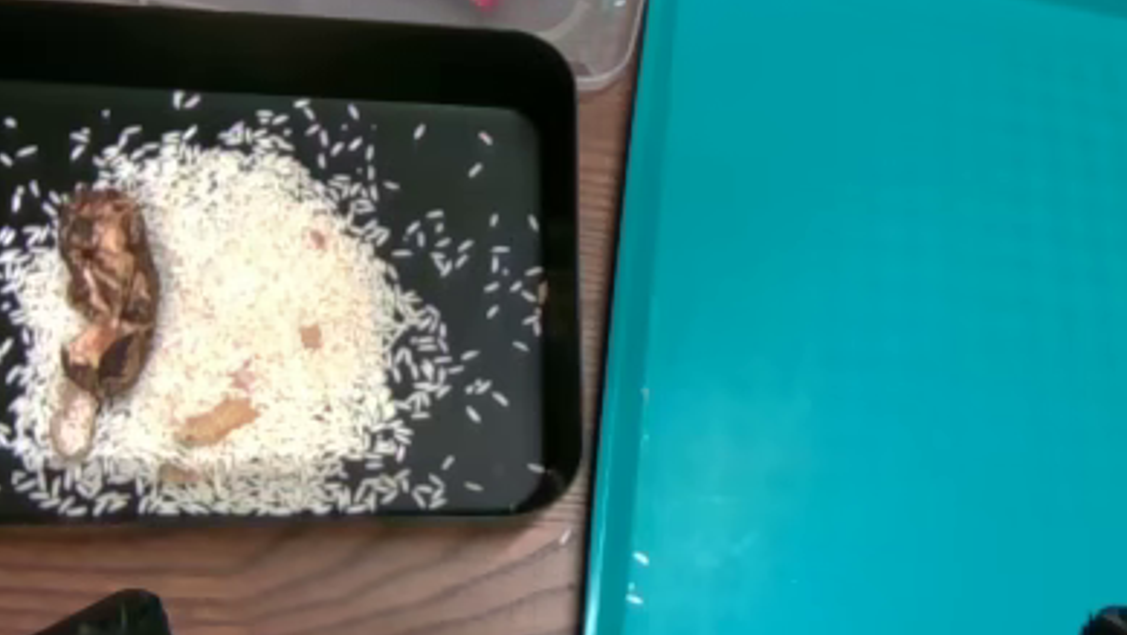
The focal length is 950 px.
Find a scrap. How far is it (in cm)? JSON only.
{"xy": [99, 308], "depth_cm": 31.9}
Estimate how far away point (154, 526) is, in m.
0.312
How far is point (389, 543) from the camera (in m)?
0.328
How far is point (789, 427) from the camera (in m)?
0.365
